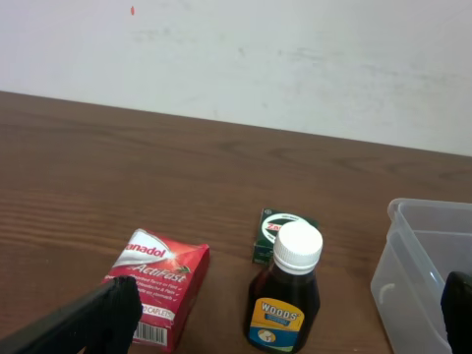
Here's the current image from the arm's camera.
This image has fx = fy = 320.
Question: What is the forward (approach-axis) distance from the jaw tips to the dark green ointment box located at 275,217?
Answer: Moving straight along its axis, the tool tip reaches the level of the dark green ointment box located at 275,217 after 22.0cm.

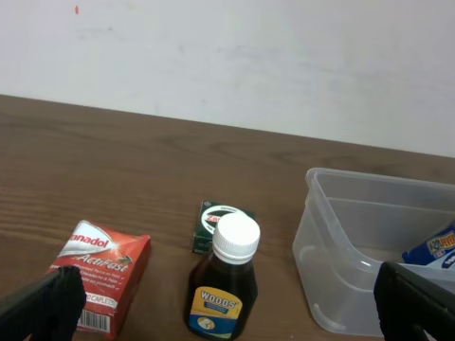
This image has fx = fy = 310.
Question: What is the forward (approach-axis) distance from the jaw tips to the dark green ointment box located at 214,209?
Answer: Moving straight along its axis, the tool tip reaches the level of the dark green ointment box located at 214,209 after 21.9cm.

